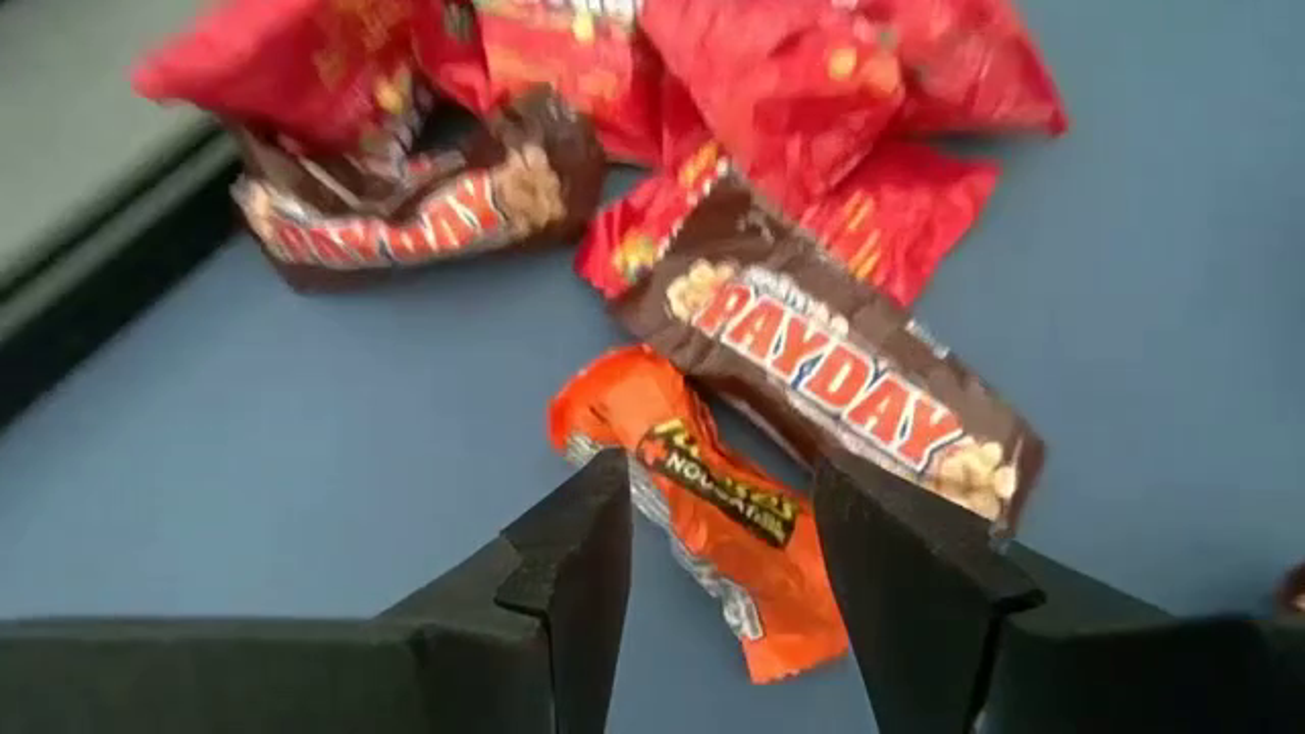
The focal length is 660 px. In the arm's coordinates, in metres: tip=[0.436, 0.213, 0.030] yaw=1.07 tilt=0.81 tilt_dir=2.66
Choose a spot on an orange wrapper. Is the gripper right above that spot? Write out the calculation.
Orange wrapper: at (702, 508)
Spot straight below the gripper: (715, 506)
Gap right in the image ≈ -0.003 m
Gap up in the image ≈ -0.001 m
Image right, in the arm's axes = (cos(yaw), sin(yaw)) = (cos(1.07), sin(1.07)) = (0.480, 0.877)
Image up, in the arm's axes = (-sin(yaw), cos(yaw)) = (-0.877, 0.480)
Move = gap right * image right + gap up * image up = -0.003 * (0.480, 0.877) + (-0.001) * (-0.877, 0.480) = (-0.001, -0.003) m
Target = tip + move = (0.436, 0.213) + (-0.001, -0.003) = (0.435, 0.210) m
Distance to move = sqrt((-0.001)^2 + (-0.003)^2) = 0.003 m
Lined up (within 0.02 m)? 0.003 < 0.02, so yes
